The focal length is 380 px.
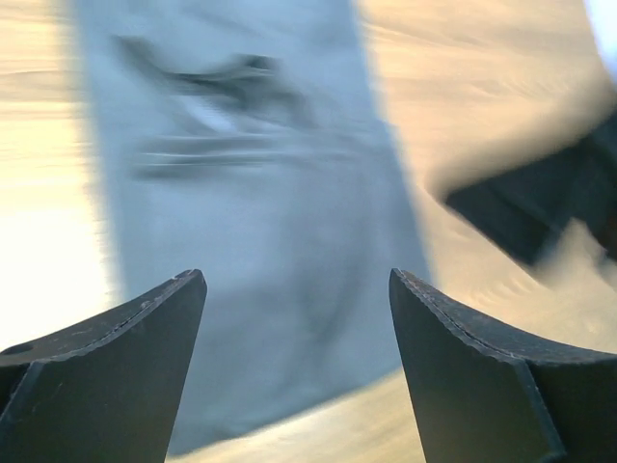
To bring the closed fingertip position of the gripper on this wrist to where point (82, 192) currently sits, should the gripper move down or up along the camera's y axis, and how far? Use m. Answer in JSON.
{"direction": "up", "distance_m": 0.043}

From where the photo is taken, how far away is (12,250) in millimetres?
206

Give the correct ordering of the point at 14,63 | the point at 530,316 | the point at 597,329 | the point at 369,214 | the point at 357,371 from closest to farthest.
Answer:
the point at 14,63
the point at 357,371
the point at 369,214
the point at 530,316
the point at 597,329

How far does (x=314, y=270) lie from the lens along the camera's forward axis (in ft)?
0.927

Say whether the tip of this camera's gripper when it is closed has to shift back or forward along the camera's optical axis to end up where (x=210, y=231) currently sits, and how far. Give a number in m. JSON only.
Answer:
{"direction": "forward", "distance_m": 0.105}

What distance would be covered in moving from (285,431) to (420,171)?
24.2 centimetres

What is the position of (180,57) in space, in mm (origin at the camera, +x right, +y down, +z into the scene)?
(-92, -127, 264)

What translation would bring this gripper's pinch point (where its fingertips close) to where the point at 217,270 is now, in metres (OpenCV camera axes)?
(-0.057, 0.006, 0.102)

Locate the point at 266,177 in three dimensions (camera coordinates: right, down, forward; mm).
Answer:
(-33, -44, 278)

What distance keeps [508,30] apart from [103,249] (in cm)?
48.4

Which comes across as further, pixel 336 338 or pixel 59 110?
pixel 336 338

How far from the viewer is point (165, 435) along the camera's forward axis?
0.109 meters

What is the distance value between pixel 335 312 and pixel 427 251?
0.350 ft

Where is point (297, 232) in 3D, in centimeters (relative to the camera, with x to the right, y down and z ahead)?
(-1.0, -0.3, 28.1)

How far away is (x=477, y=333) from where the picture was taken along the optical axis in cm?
8.3

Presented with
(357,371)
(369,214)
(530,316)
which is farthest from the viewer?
(530,316)

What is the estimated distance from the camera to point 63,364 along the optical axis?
65 mm

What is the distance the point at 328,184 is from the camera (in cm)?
30.0

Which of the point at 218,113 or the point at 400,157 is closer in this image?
the point at 218,113

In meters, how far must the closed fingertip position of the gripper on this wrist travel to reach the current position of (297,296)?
0.127

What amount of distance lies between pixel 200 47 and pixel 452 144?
0.798 feet

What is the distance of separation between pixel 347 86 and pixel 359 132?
4.2 cm

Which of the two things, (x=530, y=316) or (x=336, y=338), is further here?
(x=530, y=316)

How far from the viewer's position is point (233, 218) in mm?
263

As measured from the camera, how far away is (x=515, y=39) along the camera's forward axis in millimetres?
441

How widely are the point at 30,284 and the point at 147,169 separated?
0.093 m

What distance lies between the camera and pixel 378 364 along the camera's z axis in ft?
0.964
